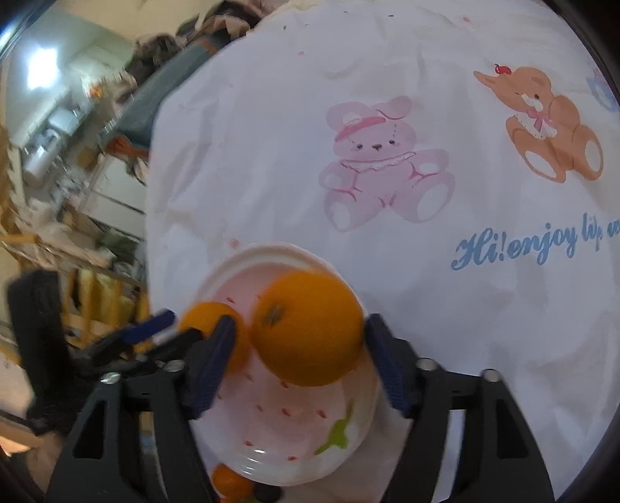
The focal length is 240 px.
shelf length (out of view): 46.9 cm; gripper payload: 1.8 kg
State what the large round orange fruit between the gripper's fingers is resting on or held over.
The orange fruit is on or just over a plate.
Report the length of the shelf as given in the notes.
46.9 cm
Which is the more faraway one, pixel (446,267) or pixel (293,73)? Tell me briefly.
Between pixel (293,73) and pixel (446,267), the one that lies farther from the camera is pixel (293,73).
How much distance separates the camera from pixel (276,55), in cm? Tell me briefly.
Seen from the camera, pixel (276,55) lies at a depth of 32.1 cm.
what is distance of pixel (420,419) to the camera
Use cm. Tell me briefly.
Pixel (420,419) sits 5.1 cm from the camera.
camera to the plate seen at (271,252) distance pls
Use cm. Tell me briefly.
The distance from the camera to the plate seen at (271,252) is 18.7 cm.
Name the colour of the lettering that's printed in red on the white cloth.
The lettering on the cloth is blue, not red.
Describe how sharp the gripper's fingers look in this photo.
Blurry and out of focus.
